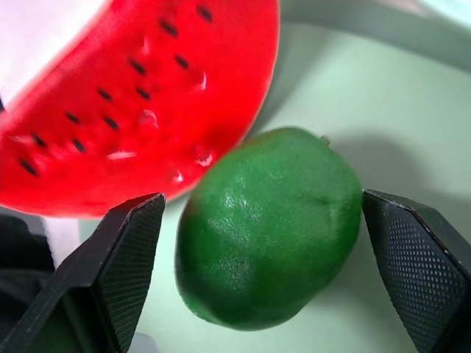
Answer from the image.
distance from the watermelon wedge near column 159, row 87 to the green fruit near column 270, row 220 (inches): 2.6
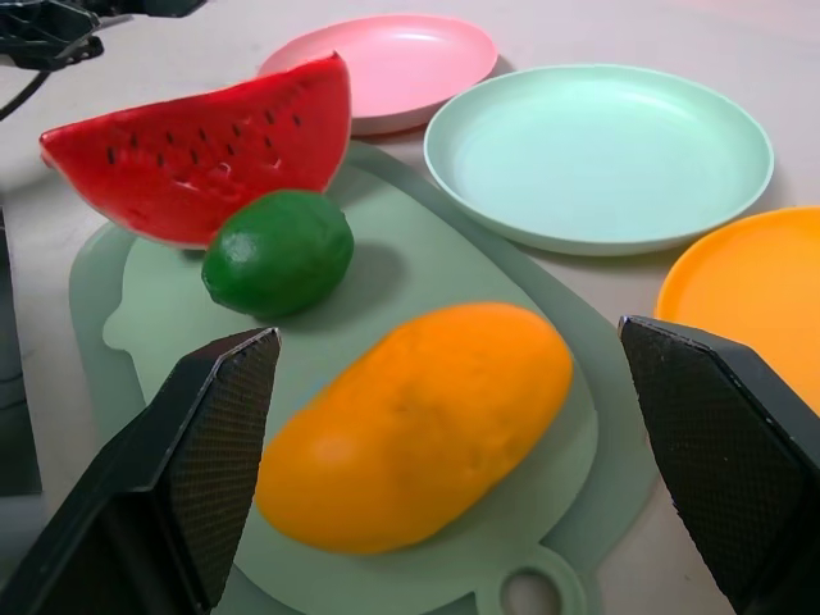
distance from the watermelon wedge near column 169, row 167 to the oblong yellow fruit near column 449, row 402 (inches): 7.5
